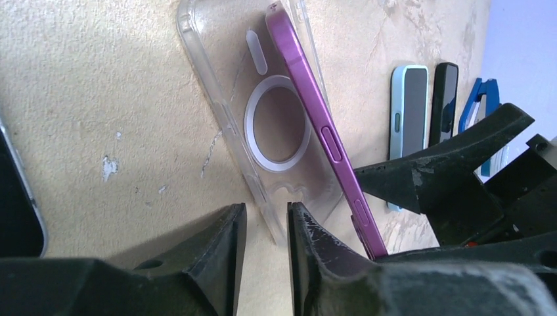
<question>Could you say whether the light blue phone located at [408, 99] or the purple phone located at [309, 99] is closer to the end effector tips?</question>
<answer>the purple phone</answer>
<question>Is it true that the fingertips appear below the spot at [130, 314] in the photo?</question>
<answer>no</answer>
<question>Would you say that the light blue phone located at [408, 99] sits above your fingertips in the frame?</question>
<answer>yes</answer>
